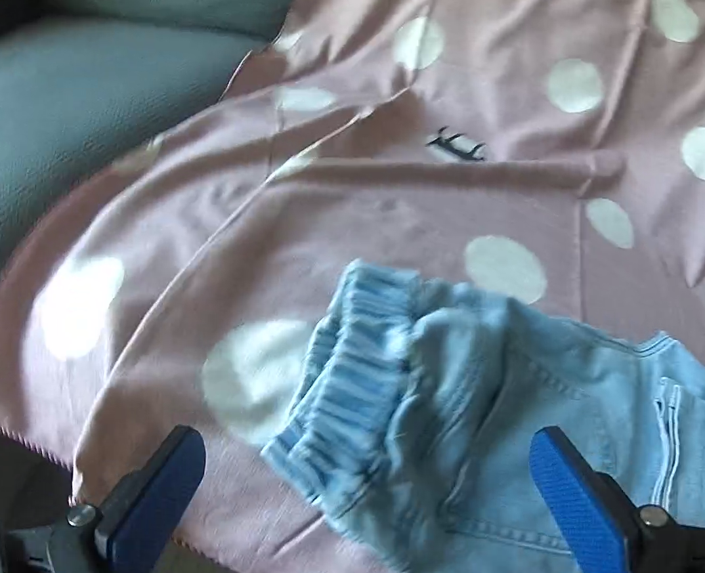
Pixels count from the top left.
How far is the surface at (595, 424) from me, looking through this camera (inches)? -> 7.7
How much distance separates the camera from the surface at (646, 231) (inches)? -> 14.8
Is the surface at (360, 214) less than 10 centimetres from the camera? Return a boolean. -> false
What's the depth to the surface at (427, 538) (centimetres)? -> 13.3
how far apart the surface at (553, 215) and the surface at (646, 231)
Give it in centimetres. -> 15.0
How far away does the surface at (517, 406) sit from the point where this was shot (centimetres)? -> 18.6
